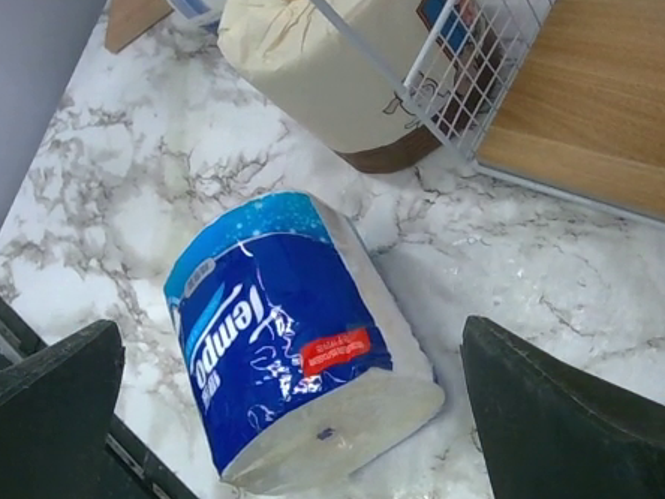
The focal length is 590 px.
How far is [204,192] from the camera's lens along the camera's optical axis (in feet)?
1.535

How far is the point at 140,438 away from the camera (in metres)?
0.426

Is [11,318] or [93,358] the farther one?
[11,318]

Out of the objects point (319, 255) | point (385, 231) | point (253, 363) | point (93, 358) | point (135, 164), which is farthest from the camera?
point (135, 164)

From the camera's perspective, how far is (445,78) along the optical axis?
11.50 inches

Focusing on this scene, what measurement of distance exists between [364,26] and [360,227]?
135 millimetres

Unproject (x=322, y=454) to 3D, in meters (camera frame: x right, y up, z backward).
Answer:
(-0.005, -0.094, -0.268)

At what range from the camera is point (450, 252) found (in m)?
0.323

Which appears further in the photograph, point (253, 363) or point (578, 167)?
point (578, 167)

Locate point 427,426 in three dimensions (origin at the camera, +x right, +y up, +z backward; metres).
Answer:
(0.048, -0.090, -0.300)

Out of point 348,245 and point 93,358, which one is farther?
point 348,245

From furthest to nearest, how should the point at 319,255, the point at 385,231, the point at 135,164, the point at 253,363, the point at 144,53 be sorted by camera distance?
the point at 144,53, the point at 135,164, the point at 385,231, the point at 319,255, the point at 253,363

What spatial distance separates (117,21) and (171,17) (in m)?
0.089

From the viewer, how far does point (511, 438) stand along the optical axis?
111 millimetres

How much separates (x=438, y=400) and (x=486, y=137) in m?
0.140

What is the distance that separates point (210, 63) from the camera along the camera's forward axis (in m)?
0.520

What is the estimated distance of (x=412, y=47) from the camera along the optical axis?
0.273 m

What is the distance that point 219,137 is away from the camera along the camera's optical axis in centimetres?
47.9

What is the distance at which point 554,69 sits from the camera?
0.996 feet

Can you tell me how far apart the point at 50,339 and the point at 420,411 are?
1.322 ft

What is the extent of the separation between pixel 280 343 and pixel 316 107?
0.420 feet

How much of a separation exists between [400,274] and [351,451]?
10.3 cm

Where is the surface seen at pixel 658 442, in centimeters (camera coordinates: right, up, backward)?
(3.8, -2.3, -7.0)
